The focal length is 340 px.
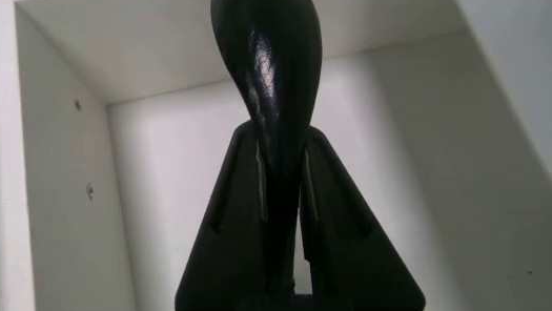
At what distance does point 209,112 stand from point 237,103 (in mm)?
27

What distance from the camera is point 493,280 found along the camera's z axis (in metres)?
0.287

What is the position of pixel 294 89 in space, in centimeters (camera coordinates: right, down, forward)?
(0.6, -2.1, 10.8)

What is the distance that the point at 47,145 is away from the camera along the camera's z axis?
6.69 inches

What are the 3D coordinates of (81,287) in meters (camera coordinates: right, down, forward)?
(-0.102, 0.069, 0.174)

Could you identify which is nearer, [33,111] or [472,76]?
[33,111]

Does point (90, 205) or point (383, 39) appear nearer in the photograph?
point (90, 205)

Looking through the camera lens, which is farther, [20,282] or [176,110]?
[176,110]

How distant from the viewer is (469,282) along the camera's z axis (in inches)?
11.25

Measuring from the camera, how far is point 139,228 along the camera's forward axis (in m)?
0.271

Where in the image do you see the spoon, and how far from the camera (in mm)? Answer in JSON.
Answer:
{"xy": [268, 69], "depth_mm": 106}

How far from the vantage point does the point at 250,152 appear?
0.102m

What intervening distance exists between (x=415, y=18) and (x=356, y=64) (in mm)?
63

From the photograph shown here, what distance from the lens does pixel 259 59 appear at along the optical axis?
106 millimetres

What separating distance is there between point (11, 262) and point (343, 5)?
0.259 m

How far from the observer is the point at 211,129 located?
0.302 meters

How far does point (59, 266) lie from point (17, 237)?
2.8 cm

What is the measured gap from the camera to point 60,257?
16.0 centimetres
